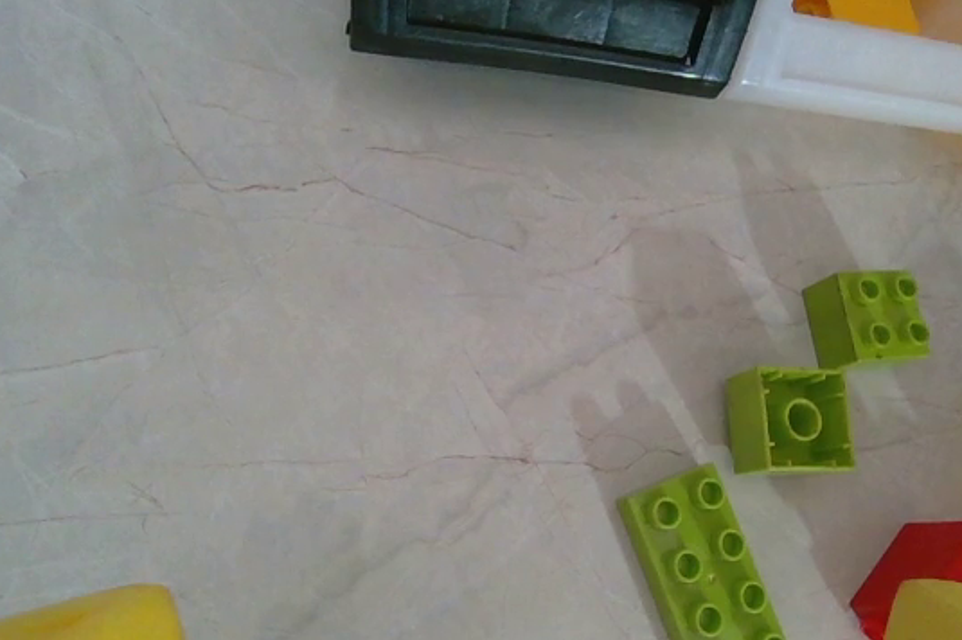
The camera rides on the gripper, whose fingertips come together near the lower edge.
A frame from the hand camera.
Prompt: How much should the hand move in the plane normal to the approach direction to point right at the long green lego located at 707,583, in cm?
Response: 5.2 right / 7.8 down

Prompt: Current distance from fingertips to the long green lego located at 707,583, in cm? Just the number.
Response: 12.9

